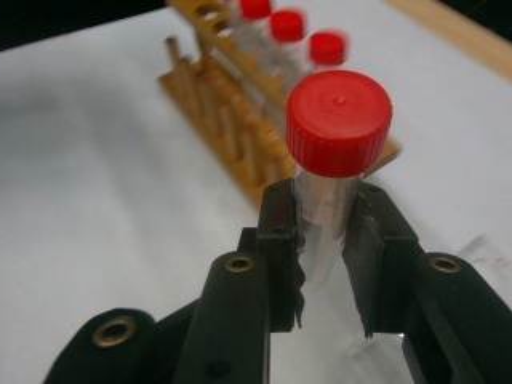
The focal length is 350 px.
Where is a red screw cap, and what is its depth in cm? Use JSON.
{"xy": [287, 21], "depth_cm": 18.6}
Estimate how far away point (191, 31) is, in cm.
42.2
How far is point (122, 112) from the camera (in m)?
0.336
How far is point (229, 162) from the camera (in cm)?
28.1
